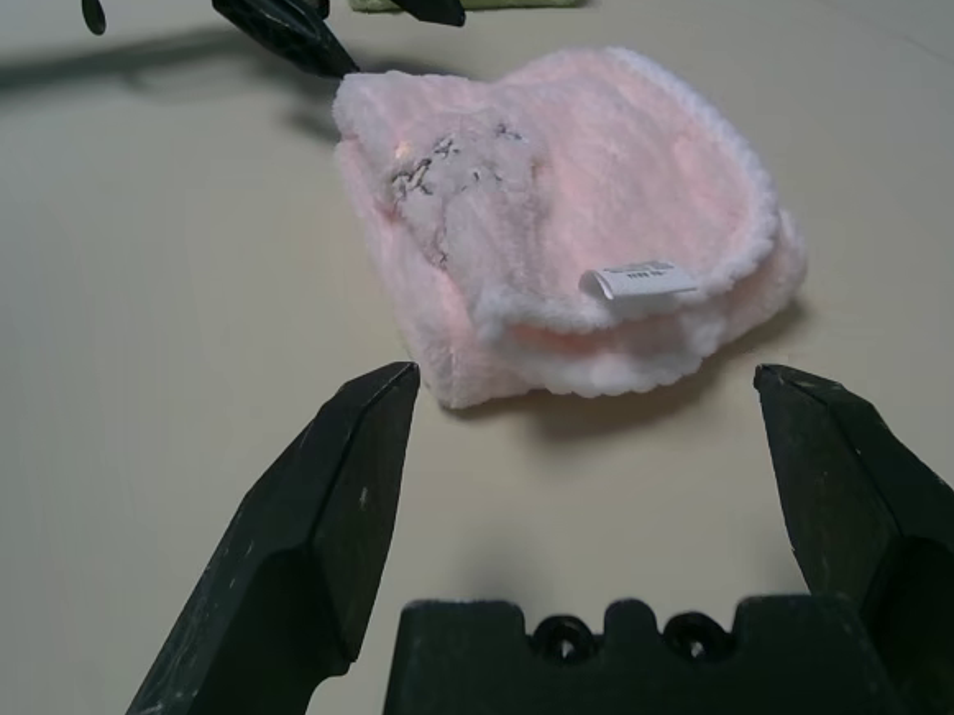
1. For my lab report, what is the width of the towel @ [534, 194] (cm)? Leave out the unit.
14.8
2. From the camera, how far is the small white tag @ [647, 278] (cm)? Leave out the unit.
18.1
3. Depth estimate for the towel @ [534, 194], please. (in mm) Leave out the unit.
208
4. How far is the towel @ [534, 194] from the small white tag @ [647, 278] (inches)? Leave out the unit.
2.0
